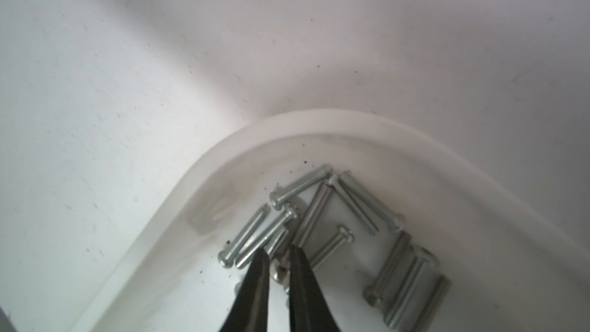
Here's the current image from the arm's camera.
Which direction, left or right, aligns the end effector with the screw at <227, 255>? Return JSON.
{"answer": "left"}
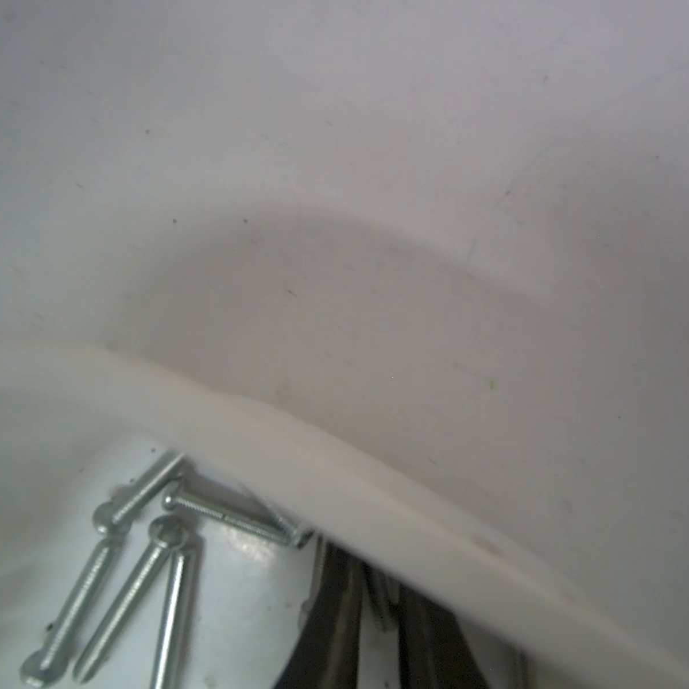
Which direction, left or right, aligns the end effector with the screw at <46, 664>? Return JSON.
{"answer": "left"}
